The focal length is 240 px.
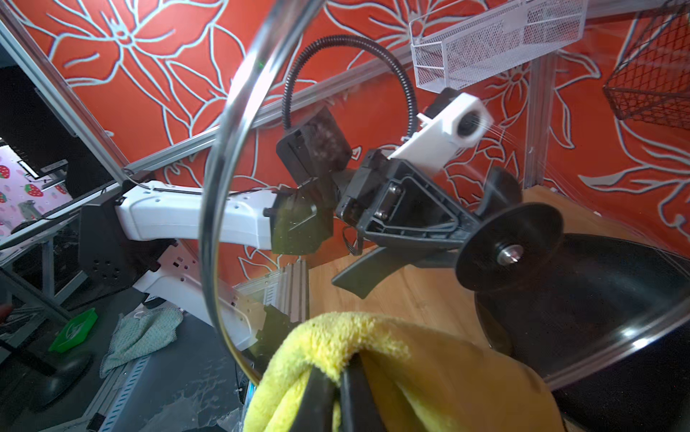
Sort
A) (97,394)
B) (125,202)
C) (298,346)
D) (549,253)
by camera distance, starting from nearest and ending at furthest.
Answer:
(298,346)
(549,253)
(125,202)
(97,394)

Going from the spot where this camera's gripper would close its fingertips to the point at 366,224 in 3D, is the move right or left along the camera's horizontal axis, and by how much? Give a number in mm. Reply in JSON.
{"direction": "right", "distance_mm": 22}

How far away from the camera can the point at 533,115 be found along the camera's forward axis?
25.17 inches

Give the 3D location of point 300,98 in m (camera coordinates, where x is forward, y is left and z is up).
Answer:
(0.549, 0.083, 0.238)

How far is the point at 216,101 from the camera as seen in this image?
54.8cm

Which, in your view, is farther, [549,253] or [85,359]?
[85,359]

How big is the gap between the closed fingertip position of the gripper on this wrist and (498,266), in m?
0.103

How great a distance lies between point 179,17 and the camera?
1.551ft

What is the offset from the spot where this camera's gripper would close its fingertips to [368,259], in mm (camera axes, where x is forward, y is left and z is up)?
(111, -26, 12)

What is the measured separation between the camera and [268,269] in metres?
0.784

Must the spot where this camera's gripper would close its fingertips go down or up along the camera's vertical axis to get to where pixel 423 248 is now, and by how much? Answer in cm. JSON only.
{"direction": "up", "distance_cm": 2.5}

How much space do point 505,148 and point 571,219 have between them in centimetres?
23.2

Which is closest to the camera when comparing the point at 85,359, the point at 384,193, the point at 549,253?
the point at 549,253

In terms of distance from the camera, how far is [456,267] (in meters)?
0.138

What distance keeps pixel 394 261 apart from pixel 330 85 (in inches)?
18.34

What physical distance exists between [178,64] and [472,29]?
1.869 ft

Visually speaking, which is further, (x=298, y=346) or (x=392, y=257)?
(x=392, y=257)

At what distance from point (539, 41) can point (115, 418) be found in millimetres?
1137

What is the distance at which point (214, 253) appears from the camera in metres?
0.127

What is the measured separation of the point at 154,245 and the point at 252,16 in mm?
448

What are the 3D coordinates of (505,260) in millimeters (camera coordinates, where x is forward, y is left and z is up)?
(132, -92, -25)

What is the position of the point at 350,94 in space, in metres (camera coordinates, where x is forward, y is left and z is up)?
(0.576, -0.031, 0.258)

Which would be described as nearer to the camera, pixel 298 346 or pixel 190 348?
pixel 298 346

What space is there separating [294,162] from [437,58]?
0.348 metres

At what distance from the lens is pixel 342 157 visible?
0.272m

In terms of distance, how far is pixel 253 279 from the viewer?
79.2 cm

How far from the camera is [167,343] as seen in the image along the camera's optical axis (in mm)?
683
